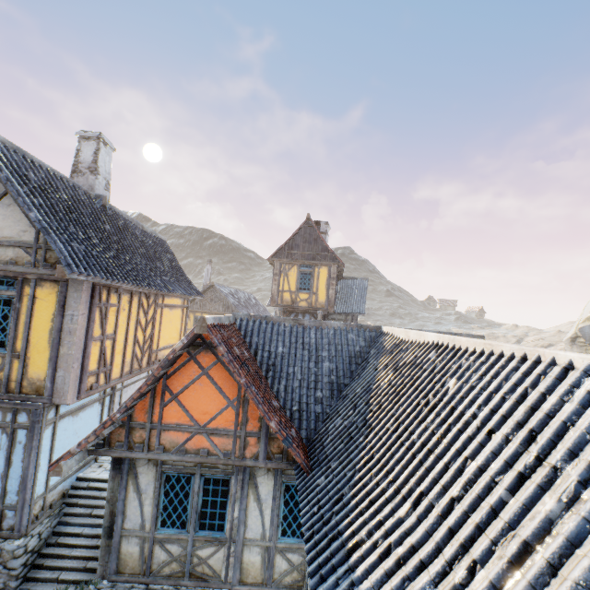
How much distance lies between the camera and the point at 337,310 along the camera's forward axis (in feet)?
73.9

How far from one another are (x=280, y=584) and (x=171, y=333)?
9458mm

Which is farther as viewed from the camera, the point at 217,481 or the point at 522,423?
the point at 217,481

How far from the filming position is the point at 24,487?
6707 millimetres

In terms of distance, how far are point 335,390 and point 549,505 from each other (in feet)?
17.9

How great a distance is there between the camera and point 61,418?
753cm

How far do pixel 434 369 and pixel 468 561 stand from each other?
117 inches

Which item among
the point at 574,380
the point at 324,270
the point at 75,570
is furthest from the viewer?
the point at 324,270

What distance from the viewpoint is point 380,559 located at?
121 inches

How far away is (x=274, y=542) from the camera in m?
6.62

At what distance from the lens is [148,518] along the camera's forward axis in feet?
21.7

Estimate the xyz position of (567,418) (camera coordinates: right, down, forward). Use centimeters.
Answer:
(246, 111, 266)

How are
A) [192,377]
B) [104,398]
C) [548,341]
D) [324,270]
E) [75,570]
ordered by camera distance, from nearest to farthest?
[192,377] → [75,570] → [104,398] → [324,270] → [548,341]

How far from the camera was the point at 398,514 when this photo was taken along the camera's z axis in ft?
10.9

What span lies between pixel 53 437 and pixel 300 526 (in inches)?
253

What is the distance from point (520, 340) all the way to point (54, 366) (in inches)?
3379

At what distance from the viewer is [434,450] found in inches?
145

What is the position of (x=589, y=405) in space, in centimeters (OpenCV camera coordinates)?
(263, 98, 263)

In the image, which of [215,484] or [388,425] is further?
[215,484]

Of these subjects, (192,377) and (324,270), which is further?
(324,270)

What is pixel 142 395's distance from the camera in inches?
231

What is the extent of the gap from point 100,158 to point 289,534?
13022 mm

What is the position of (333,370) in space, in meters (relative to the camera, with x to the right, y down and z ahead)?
(1.04, 2.03, 7.99)
